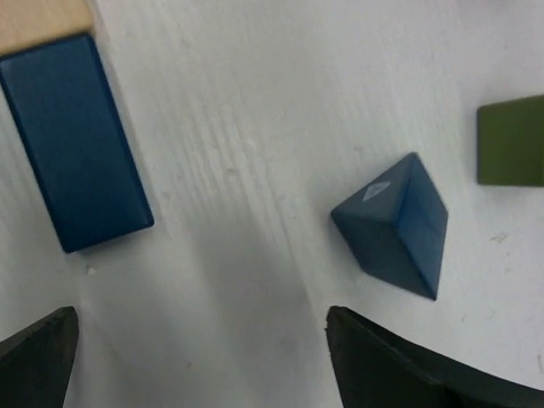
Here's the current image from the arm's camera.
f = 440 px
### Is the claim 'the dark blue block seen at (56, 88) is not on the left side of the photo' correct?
no

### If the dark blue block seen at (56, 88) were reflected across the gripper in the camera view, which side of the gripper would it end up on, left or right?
right

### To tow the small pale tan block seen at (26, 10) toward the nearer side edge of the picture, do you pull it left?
yes

